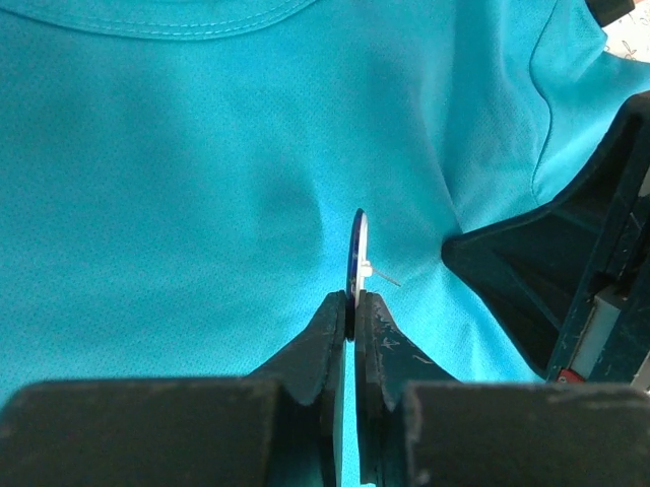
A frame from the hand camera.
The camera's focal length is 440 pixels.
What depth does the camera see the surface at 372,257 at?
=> about 19.7 cm
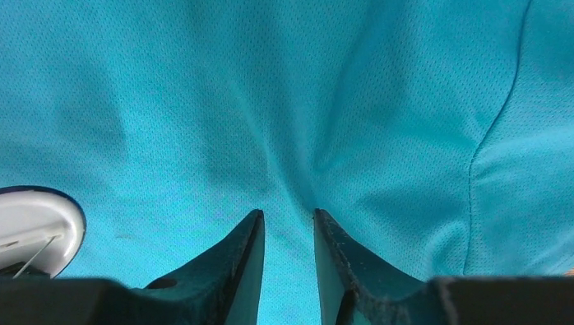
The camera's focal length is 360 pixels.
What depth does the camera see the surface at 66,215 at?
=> about 11.3 cm
